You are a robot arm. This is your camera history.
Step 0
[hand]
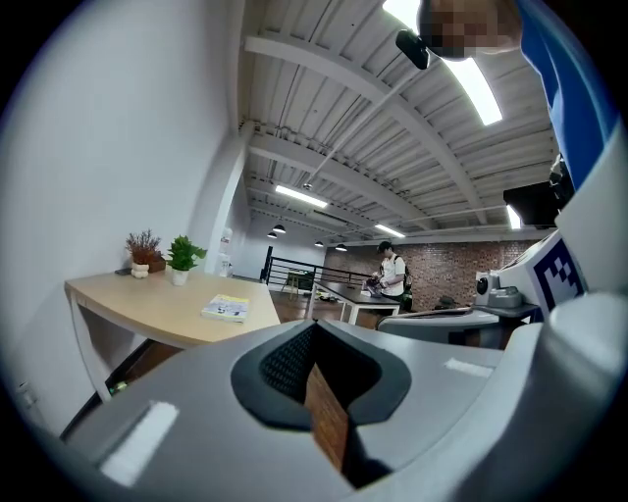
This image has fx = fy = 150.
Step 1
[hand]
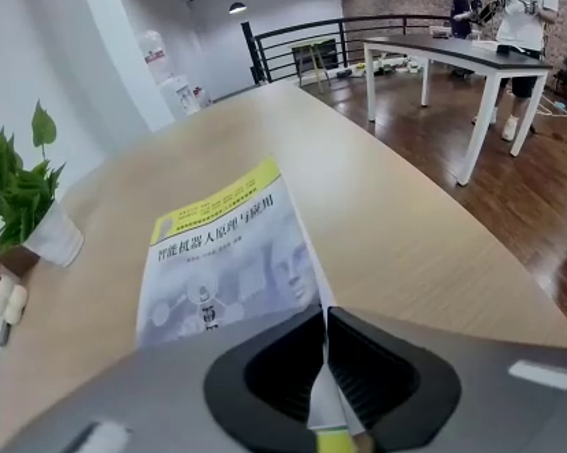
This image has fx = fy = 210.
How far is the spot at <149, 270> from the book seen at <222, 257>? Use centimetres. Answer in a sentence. As the crow flies, the spot at <149, 270> to the book seen at <222, 257> is 9cm.
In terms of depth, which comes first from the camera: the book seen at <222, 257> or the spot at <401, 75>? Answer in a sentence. The nearer to the camera, of the book seen at <222, 257> and the spot at <401, 75>, is the book seen at <222, 257>.
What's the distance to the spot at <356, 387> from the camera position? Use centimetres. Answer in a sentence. The depth of the spot at <356, 387> is 8cm.
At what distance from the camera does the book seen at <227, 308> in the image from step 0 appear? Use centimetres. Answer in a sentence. Judging by eye, the book seen at <227, 308> in the image from step 0 is 60cm from the camera.
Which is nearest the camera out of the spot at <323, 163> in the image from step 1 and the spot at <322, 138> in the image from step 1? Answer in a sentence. Of the spot at <323, 163> in the image from step 1 and the spot at <322, 138> in the image from step 1, the shallower in depth is the spot at <323, 163> in the image from step 1.
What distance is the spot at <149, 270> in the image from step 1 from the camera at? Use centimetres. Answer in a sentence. The depth at the spot at <149, 270> in the image from step 1 is 22cm.
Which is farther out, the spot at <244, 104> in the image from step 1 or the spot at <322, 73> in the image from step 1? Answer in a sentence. Measured from the camera, the farther of the spot at <244, 104> in the image from step 1 and the spot at <322, 73> in the image from step 1 is the spot at <322, 73> in the image from step 1.
